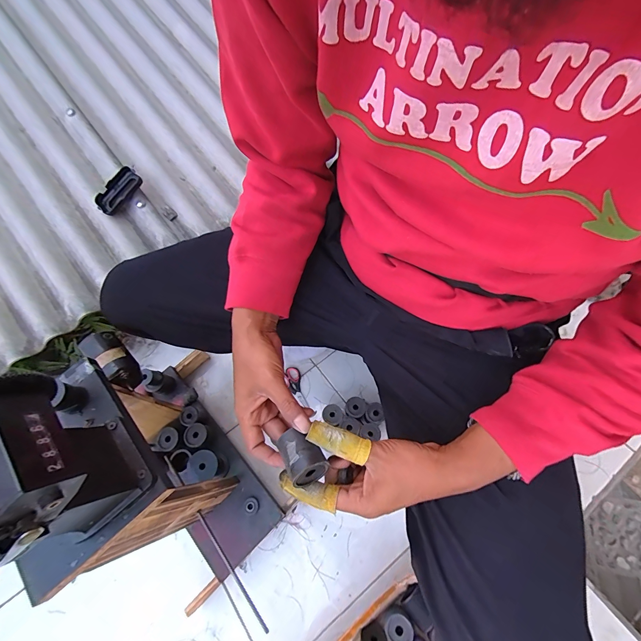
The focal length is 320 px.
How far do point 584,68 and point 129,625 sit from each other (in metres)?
0.952

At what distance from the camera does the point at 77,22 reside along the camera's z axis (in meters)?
0.882

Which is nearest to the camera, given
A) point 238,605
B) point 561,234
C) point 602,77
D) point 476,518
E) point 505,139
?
point 602,77

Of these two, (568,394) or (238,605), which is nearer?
(568,394)

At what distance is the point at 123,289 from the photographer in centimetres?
49.2

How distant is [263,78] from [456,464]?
1.387ft

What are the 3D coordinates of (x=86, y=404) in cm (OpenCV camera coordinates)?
(-27.1, 9.7, 36.7)

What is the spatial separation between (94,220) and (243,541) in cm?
72.9

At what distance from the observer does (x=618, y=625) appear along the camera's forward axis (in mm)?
528

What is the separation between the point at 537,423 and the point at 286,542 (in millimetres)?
540

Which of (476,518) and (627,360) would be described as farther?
(476,518)

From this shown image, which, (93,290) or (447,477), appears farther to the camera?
(93,290)

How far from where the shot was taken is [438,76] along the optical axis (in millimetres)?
194

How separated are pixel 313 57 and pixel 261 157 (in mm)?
149

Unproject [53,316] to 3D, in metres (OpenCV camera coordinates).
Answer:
(-0.563, -0.008, 0.668)

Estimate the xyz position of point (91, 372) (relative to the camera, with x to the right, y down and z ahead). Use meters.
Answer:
(-0.277, 0.063, 0.383)

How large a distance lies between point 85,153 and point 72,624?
0.977 meters

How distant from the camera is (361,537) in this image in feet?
2.046

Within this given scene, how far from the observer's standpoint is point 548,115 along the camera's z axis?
18.3 centimetres

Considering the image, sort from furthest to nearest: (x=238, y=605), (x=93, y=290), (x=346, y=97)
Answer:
1. (x=93, y=290)
2. (x=238, y=605)
3. (x=346, y=97)

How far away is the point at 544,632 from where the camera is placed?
0.974ft

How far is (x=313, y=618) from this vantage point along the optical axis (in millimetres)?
582

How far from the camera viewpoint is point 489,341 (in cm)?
36.3
